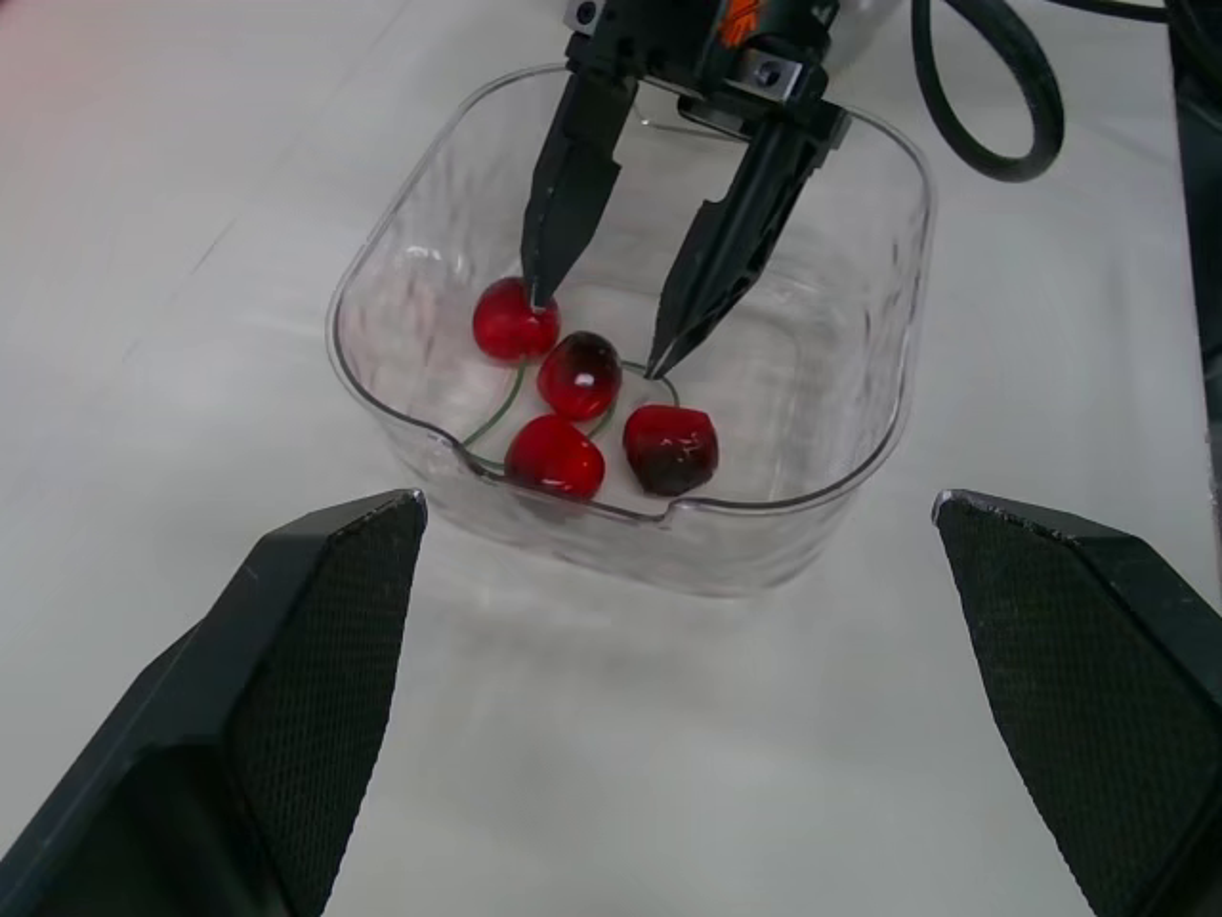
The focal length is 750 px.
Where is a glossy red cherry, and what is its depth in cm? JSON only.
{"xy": [579, 373], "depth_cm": 24.6}
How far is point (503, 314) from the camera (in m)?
0.261
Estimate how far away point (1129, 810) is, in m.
0.065
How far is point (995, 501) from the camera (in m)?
0.092
